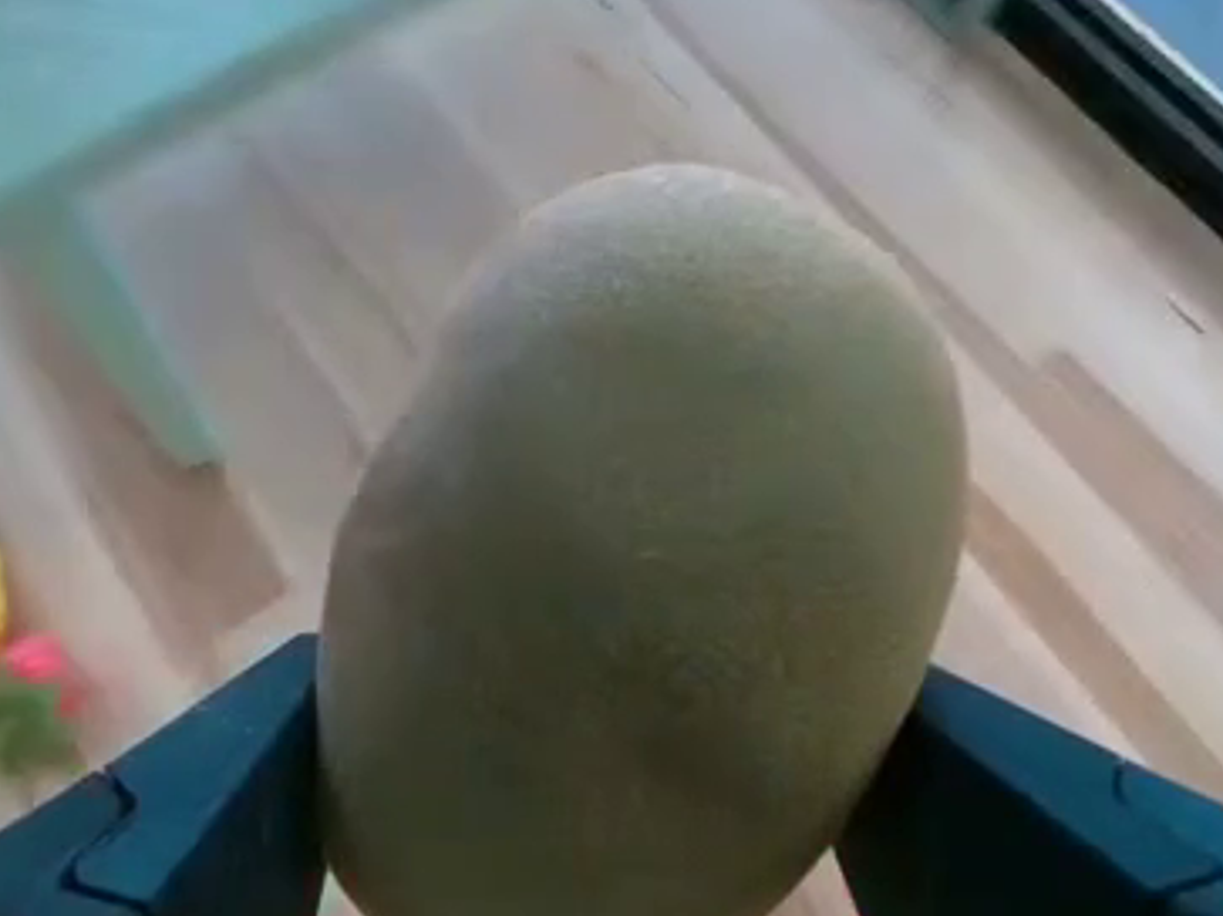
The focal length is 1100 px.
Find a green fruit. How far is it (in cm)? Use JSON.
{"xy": [648, 560], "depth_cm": 7.6}
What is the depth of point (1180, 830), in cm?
6.5
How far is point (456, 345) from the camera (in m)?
0.083
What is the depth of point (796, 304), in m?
0.076
